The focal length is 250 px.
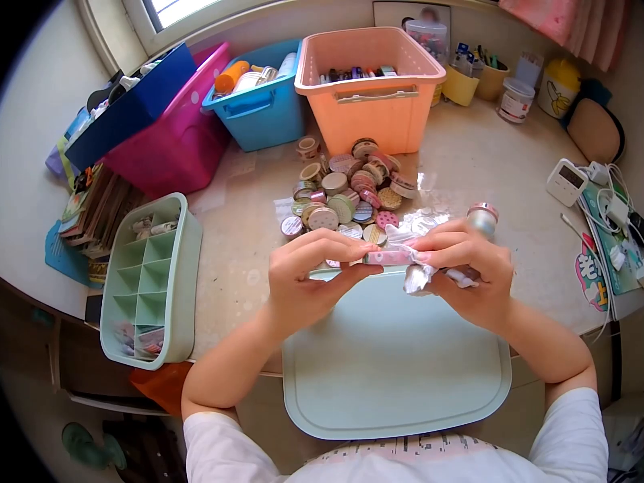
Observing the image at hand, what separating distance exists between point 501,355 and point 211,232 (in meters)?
0.514

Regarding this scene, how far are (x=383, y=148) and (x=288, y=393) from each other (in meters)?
0.412

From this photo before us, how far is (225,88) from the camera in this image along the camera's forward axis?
1.308ft

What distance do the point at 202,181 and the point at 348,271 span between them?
41.4 centimetres

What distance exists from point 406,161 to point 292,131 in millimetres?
232

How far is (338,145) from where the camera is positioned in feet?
1.312

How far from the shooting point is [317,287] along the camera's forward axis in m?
0.220

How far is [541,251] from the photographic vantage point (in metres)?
0.290

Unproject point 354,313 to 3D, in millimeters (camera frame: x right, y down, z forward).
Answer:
(40, 92, 306)

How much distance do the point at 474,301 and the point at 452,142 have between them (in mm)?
365

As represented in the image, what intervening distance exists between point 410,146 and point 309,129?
0.691 ft

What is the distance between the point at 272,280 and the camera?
0.211 meters

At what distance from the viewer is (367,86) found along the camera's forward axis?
27.9 centimetres

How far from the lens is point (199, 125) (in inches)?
16.19

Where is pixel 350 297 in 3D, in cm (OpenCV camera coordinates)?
(3.6, 7.4, 31.9)

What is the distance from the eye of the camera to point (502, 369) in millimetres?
231

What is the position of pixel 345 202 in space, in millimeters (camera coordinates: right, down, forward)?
(32, -56, 346)

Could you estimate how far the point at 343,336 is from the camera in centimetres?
29.5
